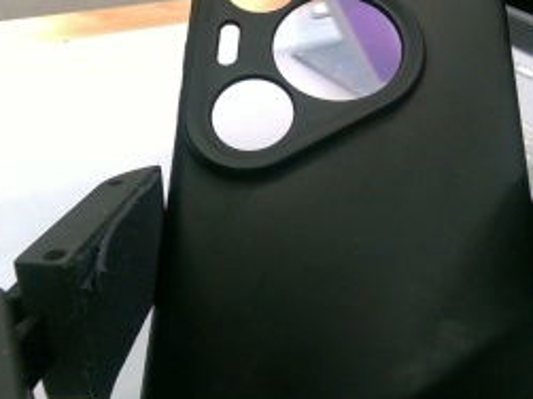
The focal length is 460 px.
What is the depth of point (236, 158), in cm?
8.8
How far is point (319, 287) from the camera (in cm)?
8.2
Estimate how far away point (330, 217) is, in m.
0.086
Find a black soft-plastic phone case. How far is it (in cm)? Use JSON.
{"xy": [351, 327], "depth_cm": 8.0}
